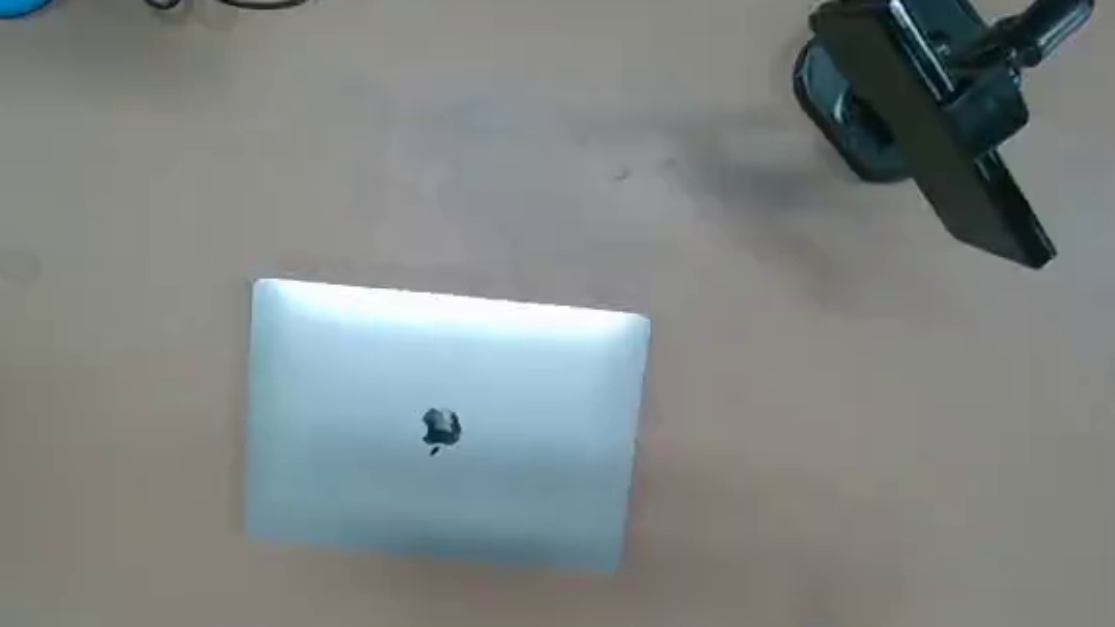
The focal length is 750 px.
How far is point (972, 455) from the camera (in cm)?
59.4
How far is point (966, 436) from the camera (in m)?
0.592
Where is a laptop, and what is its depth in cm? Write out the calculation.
Position in the image: (424, 422)
Opposite edges: (249, 407), (634, 445)
Apparent span = sqrt((634 - 249)^2 + (445 - 407)^2) = 387 px
Real span: about 30.3 cm
Depth = focal length * real span / apparent span = 750 * 30.3 / 387 = 58.7 cm
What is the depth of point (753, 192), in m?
0.561
